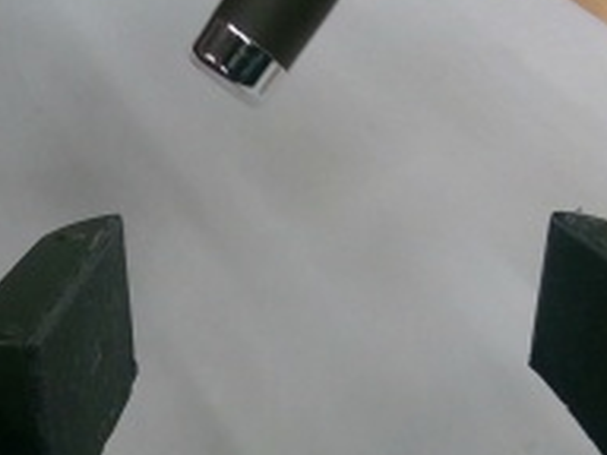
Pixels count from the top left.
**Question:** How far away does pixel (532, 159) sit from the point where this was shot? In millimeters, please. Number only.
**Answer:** 283

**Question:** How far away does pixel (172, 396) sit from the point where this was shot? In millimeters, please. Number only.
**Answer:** 169

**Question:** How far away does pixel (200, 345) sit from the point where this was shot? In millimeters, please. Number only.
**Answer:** 182

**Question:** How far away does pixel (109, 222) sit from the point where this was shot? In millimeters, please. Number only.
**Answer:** 100

